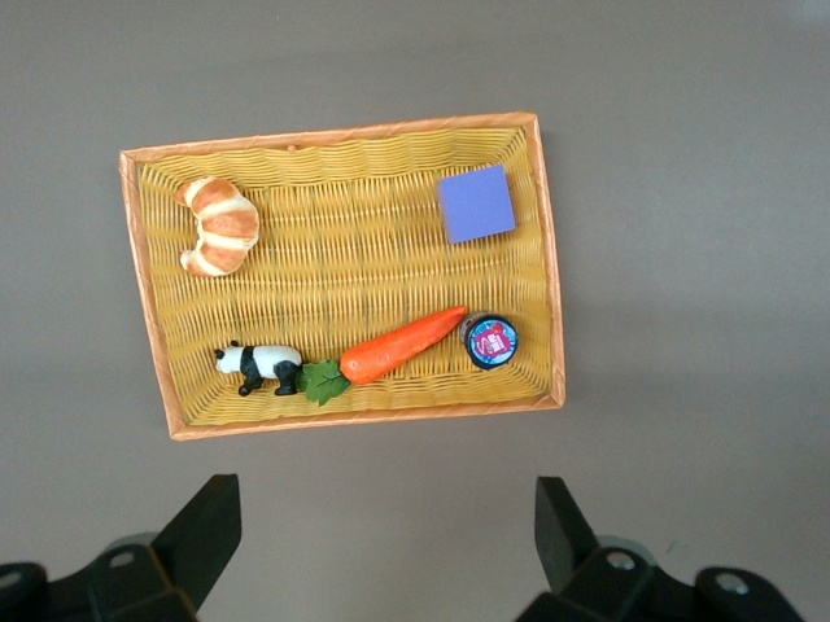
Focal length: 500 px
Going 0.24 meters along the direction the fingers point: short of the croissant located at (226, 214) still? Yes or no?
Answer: Yes.
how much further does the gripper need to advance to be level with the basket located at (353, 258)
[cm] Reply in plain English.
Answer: Measured along the approach axis, the fingertips are short of the basket located at (353, 258) by 37.9 centimeters.
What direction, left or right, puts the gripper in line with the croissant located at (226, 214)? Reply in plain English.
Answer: Relative to my fingers, the croissant located at (226, 214) is on my left.
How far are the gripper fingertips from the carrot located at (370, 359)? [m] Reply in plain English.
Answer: The gap from the gripper tips to the carrot located at (370, 359) is around 0.349 meters.
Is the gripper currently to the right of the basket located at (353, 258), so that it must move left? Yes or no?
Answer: Yes.
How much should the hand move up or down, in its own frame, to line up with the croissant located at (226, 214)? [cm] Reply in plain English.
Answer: The TCP, moving up or down in the gripper's frame to center on the croissant located at (226, 214), needs to go 13.2 centimeters up.
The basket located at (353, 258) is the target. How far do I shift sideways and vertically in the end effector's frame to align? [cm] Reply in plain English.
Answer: The in-plane displacement from the gripper axis to the basket located at (353, 258) amounts to 6.0 centimeters left and 9.1 centimeters up.
